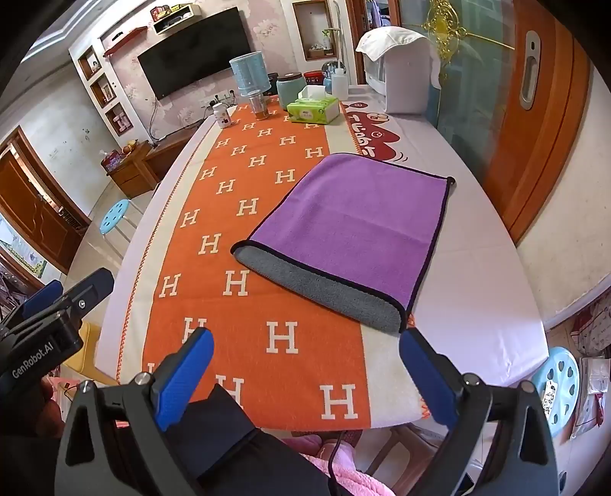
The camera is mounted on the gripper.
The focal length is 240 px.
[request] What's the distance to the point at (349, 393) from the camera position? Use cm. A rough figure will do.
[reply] 25 centimeters
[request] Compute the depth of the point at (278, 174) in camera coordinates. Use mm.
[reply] 503 millimeters
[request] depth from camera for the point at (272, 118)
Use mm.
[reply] 704 millimeters
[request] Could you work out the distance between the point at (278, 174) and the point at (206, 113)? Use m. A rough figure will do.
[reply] 2.20 meters
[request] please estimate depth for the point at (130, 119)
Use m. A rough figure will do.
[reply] 1.68 meters
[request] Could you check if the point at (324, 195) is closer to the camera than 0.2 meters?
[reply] no
